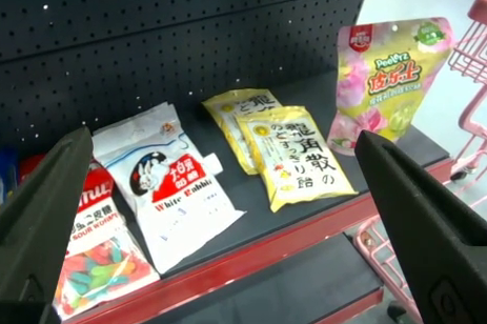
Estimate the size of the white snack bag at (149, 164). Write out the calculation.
Real span ≈ 21.8 cm
Endpoints: (121, 121), (202, 245)
Apparent span = √((202 − 121)² + (245 − 121)²) = 148 px
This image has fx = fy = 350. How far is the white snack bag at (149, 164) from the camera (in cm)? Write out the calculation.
Distance = focal length × real span / apparent span = 350 × 21.8 / 148 = 51.6 cm
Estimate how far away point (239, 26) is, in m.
0.58
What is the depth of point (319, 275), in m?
0.84
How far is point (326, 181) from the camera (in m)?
0.51
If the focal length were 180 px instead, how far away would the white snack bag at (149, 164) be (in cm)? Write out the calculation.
Distance = focal length × real span / apparent span = 180 × 21.8 / 148 = 26.5 cm
